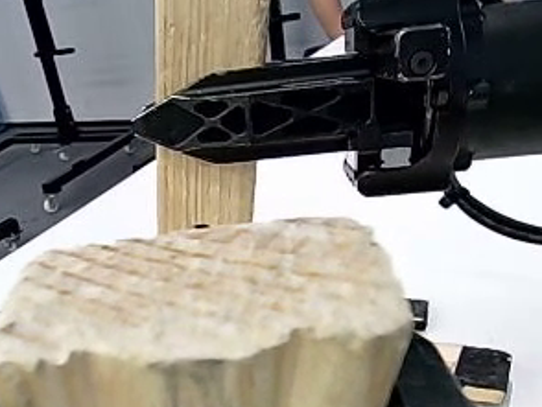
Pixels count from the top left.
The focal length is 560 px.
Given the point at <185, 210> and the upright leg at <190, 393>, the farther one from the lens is the point at <185, 210>.
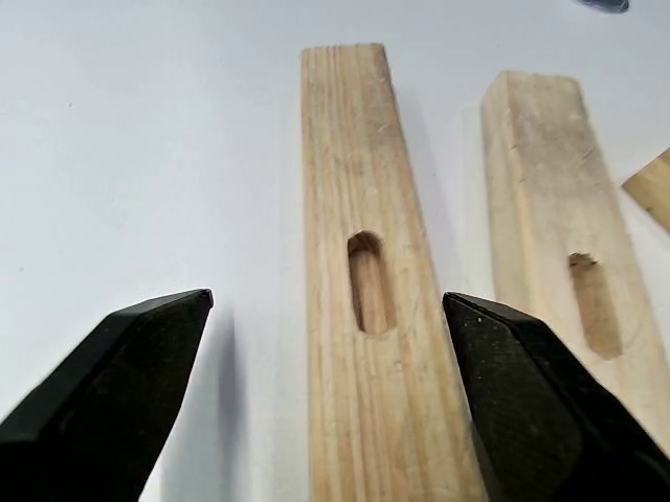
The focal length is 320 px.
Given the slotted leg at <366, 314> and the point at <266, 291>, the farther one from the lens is the point at <266, 291>.
